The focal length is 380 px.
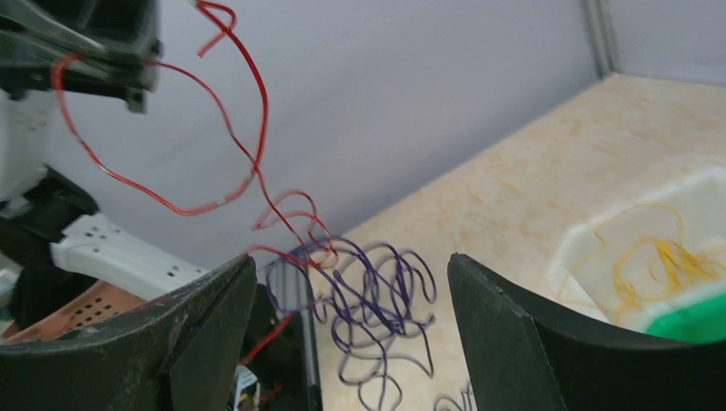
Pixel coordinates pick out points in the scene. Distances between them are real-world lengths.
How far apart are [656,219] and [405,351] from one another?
30.0 centimetres

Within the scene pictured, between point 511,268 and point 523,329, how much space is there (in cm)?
42.7

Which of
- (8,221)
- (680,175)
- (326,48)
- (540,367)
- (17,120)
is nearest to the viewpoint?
(540,367)

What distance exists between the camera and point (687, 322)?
0.26 meters

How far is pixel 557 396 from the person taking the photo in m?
0.07

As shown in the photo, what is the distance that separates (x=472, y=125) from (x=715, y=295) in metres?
0.56

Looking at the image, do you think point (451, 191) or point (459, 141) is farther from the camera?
point (459, 141)

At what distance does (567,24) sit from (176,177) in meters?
0.80

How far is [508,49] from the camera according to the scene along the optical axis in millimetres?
721

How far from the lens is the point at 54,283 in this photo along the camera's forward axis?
790 mm

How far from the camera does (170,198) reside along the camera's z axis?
2.387ft

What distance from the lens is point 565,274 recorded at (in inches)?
14.86

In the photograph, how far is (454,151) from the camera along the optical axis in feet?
2.58

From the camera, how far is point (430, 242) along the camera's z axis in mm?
603

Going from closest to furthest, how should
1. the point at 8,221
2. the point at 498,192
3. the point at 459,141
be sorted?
the point at 8,221 < the point at 498,192 < the point at 459,141

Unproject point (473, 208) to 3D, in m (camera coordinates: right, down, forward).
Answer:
(0.180, 0.005, 0.616)

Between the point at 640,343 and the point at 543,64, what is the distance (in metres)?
0.81

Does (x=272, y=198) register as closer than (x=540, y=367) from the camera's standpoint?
No

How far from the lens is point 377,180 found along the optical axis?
78.3cm

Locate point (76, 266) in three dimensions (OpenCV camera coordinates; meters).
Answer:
(-0.330, 0.070, 0.430)

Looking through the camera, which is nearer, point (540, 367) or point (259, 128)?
point (540, 367)

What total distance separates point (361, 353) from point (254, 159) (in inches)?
16.47

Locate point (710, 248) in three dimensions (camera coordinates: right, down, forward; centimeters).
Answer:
(31.7, 3.9, 33.8)
